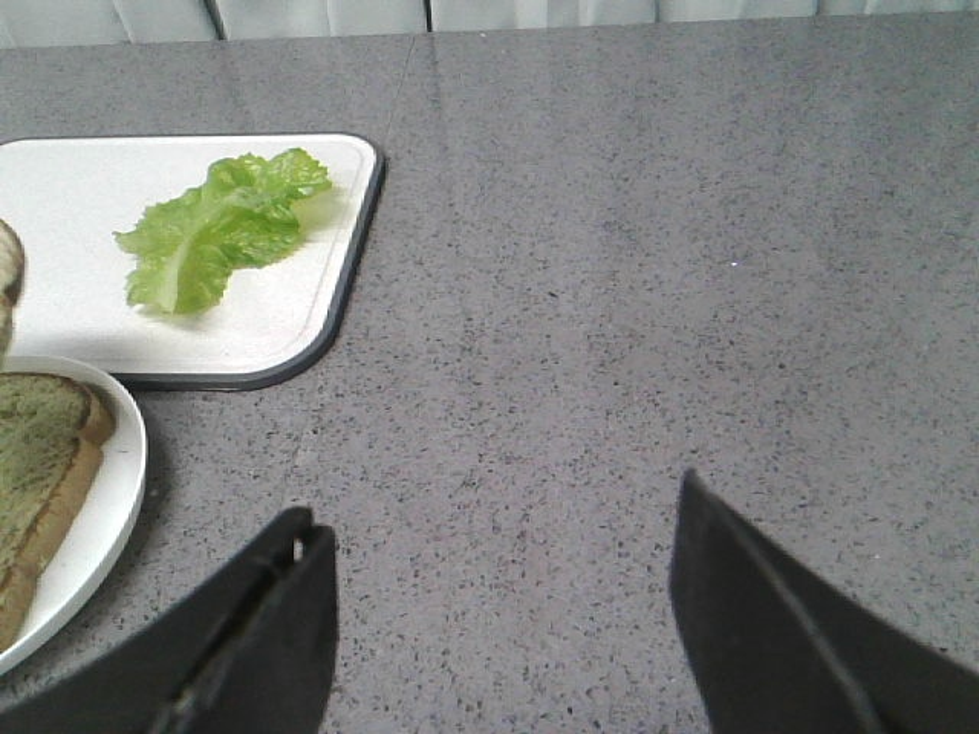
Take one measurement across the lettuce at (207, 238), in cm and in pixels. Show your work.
True span ≈ 14.1 cm
Edges: (127, 293), (318, 163)
Apparent span = √((318 - 127)² + (293 - 163)²) = 231 px
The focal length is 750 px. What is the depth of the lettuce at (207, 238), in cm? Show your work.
Depth = focal length × true span / apparent span = 750 × 14.1 / 231 = 45.8 cm
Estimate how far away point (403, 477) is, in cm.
34.5
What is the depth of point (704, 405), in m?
0.362
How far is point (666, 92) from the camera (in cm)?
57.7
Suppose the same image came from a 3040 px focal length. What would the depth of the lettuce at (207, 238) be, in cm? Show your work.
Depth = focal length × true span / apparent span = 3040 × 14.1 / 231 = 185.6 cm
